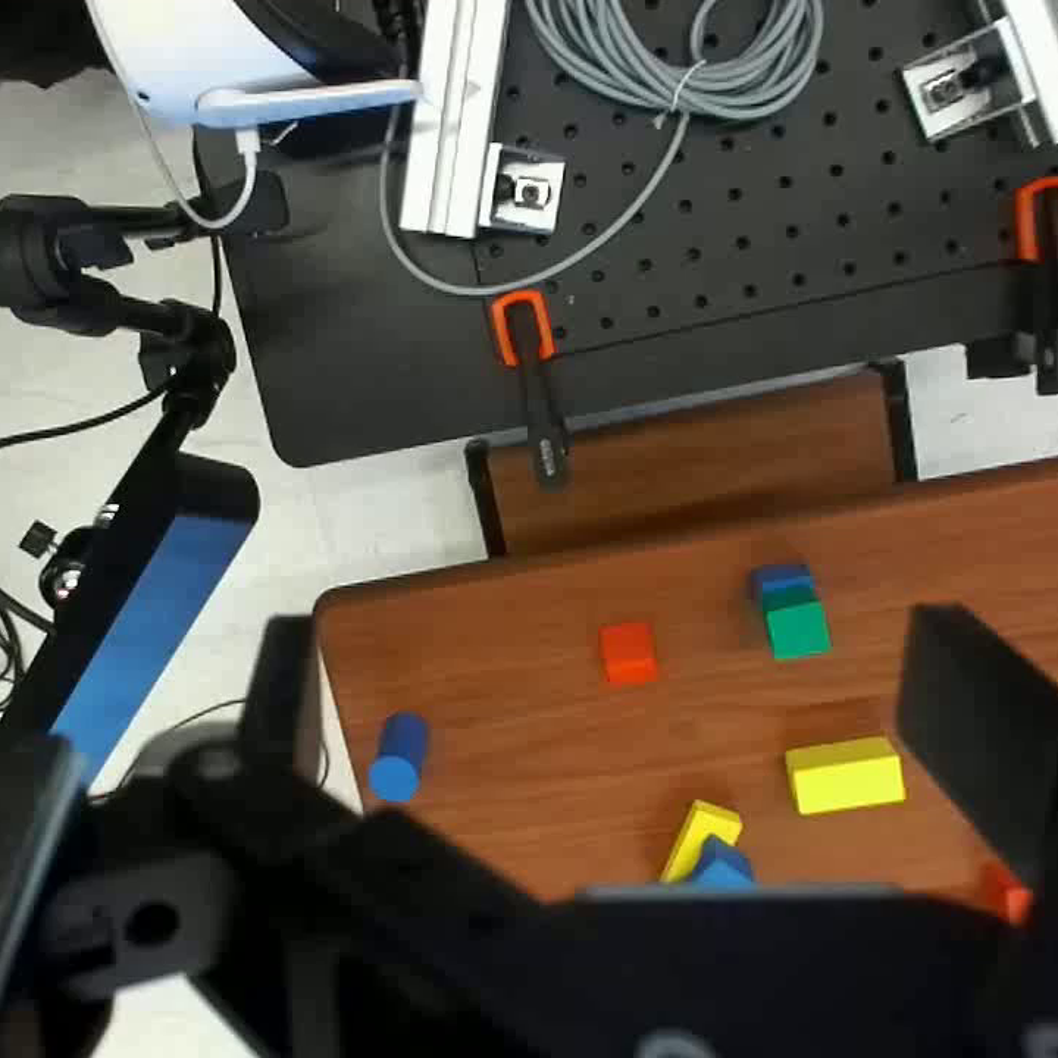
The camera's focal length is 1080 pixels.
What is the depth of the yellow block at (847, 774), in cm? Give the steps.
Actual size: about 6.5 cm
Edges: (790, 783), (899, 767)
Size in the image = sqrt((899 - 790)^2 + (783 - 767)^2) = 110 px
Depth = focal length * actual size / size in the image = 1080 * 6.5 / 110 = 63.8 cm
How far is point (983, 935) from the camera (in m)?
0.090
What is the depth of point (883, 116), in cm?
55.1
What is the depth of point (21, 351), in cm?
148.3
